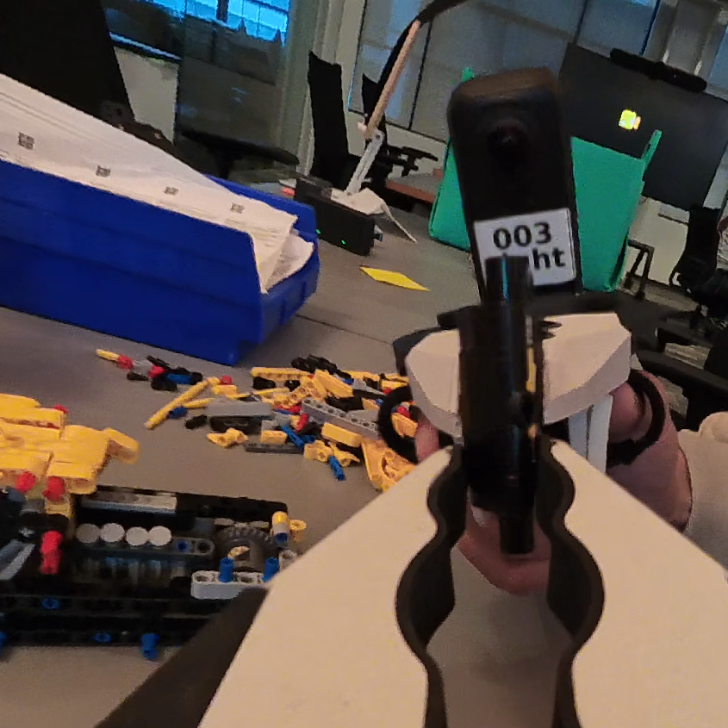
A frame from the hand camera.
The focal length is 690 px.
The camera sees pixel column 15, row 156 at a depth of 0.71 m.
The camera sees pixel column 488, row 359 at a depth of 0.13 m.
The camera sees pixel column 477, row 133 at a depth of 0.28 m.
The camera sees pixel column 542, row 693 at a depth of 0.28 m.
